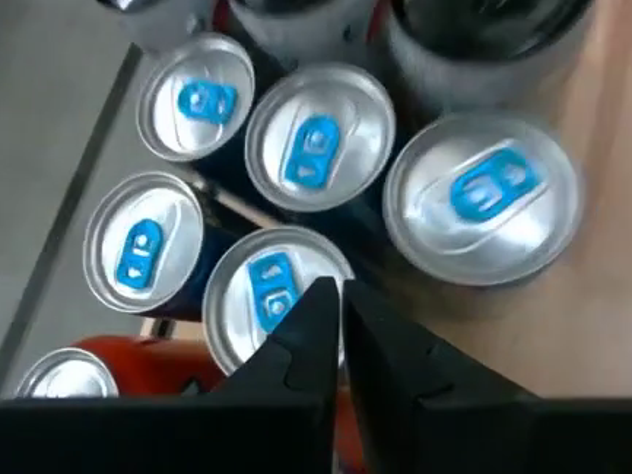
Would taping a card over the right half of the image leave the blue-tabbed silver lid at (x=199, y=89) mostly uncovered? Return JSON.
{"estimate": "yes"}
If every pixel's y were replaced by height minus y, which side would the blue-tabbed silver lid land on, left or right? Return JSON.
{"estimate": "left"}
